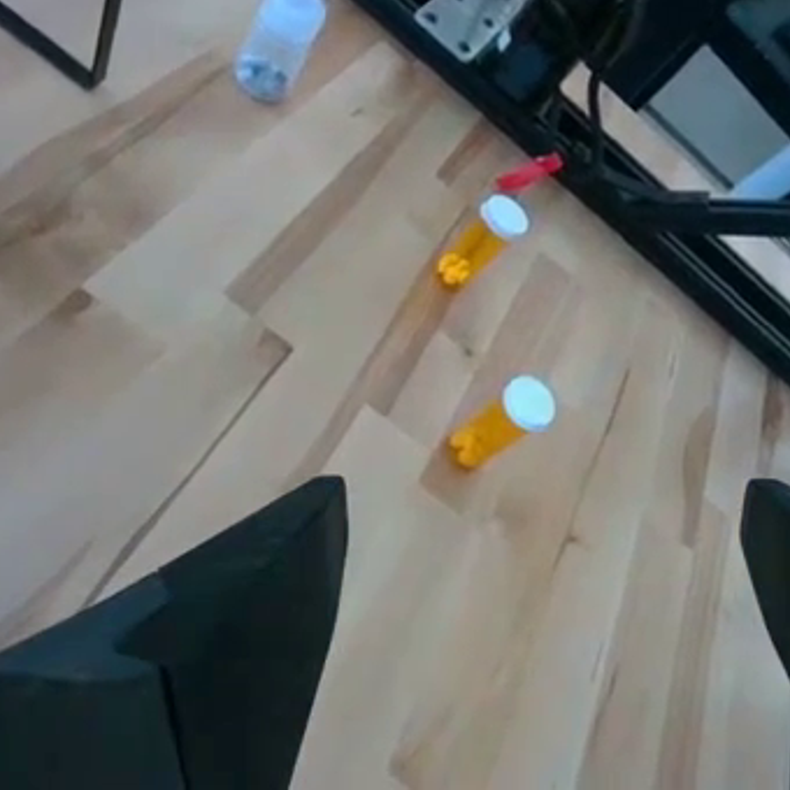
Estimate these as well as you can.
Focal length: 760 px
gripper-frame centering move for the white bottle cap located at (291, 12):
left by 11.2cm; up by 10.2cm
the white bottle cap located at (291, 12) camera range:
39.7cm
